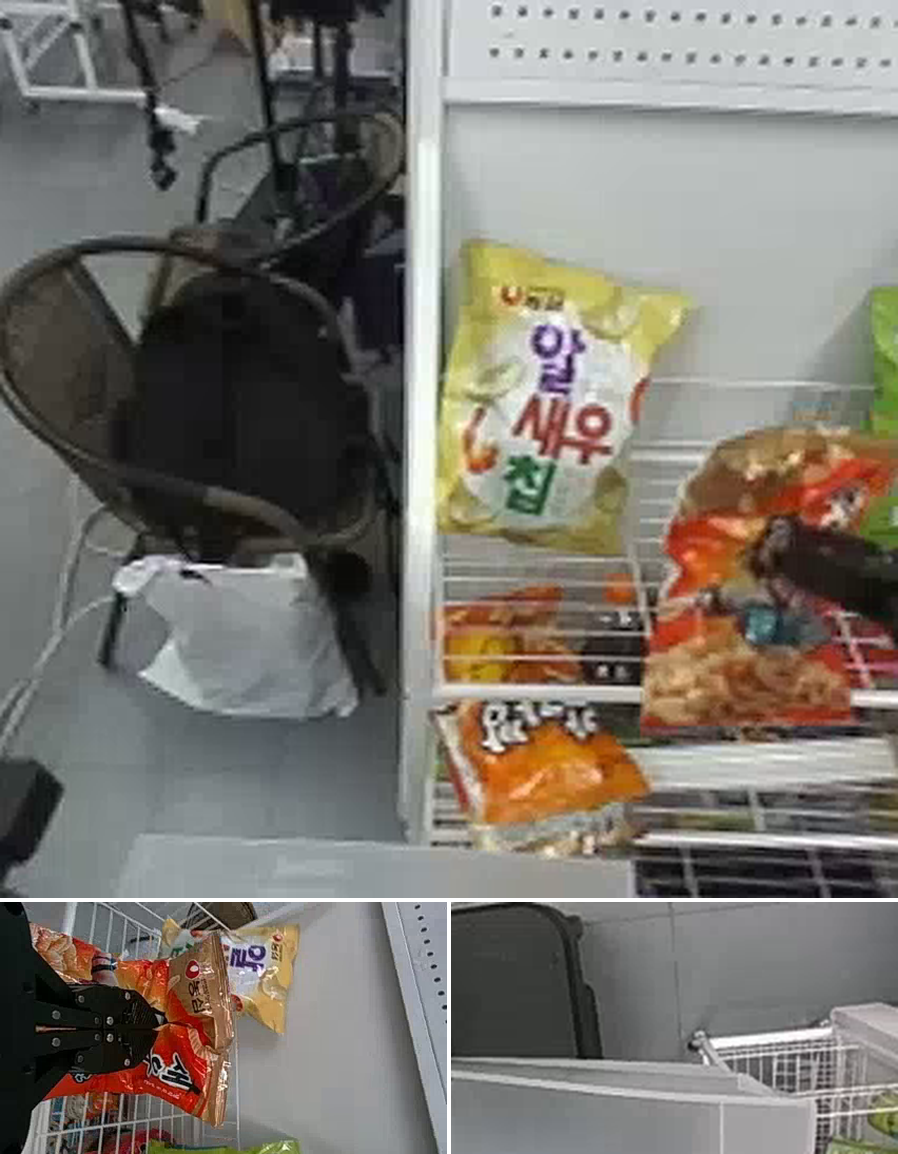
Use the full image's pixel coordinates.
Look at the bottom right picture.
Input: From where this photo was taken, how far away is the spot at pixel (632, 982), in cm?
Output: I'd say 101.5 centimeters.
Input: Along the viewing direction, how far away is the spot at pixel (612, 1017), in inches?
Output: About 40.4 inches.
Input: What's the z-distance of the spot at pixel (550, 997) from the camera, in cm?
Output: Close to 67.1 centimeters.
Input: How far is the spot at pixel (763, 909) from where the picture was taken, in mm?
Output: It's roughly 1011 millimeters from the lens.
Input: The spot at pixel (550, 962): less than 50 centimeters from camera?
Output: No
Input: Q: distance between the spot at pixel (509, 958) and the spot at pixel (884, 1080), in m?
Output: It comes to 0.616 meters.
